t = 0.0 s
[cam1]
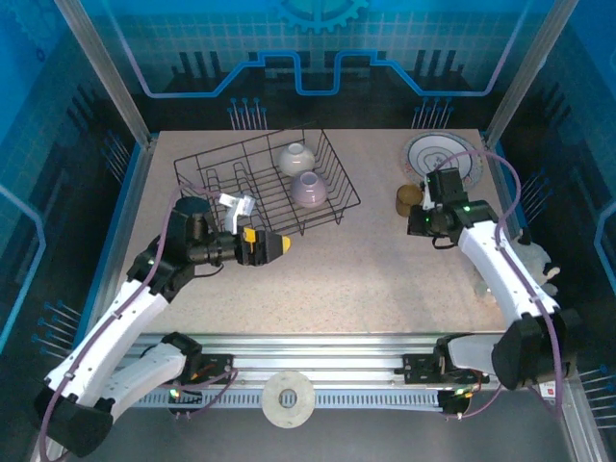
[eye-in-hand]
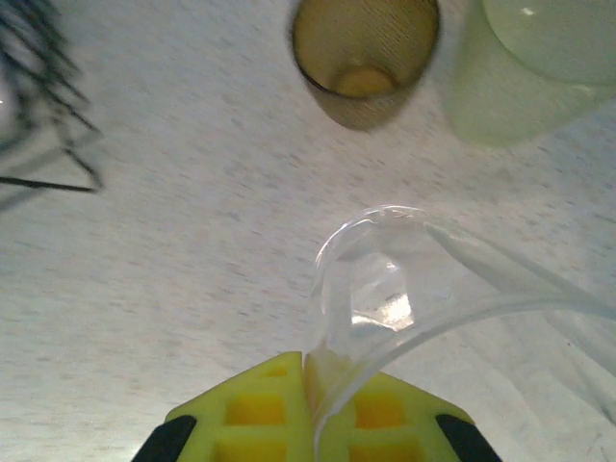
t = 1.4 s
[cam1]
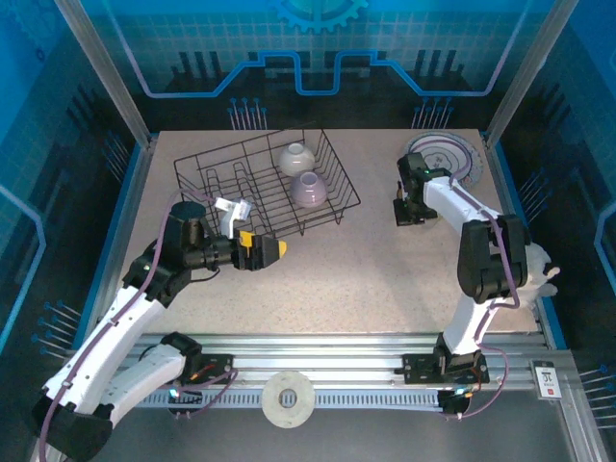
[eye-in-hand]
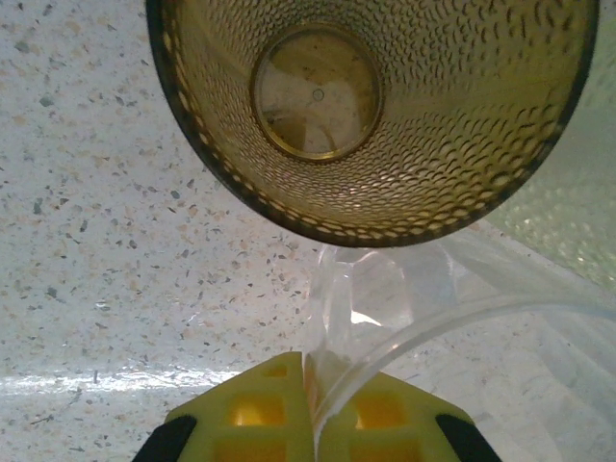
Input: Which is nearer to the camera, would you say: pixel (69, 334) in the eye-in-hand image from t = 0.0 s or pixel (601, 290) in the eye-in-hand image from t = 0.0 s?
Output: pixel (601, 290) in the eye-in-hand image from t = 0.0 s
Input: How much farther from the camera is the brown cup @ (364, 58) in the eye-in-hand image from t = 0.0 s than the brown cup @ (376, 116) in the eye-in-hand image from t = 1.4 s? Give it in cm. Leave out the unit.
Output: 11.3
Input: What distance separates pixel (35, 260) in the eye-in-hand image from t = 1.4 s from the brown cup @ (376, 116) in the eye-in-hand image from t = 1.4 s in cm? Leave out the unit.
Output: 13.4
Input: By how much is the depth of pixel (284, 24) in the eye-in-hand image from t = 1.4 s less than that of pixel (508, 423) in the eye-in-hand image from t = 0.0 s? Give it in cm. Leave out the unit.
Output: 10.6
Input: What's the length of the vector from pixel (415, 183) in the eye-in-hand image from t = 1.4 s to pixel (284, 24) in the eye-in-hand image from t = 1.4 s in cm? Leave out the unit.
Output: 7.5
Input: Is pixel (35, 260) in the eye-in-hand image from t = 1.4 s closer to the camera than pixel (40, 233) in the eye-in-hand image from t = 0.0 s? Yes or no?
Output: yes
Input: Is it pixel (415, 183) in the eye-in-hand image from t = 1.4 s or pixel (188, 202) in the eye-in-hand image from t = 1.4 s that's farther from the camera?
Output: pixel (188, 202) in the eye-in-hand image from t = 1.4 s
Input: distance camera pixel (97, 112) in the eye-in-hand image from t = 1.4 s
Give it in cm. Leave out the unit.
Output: 12.8
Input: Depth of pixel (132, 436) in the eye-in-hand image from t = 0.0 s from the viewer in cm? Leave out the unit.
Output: 26.4
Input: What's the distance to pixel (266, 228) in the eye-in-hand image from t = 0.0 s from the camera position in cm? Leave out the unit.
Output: 26.2
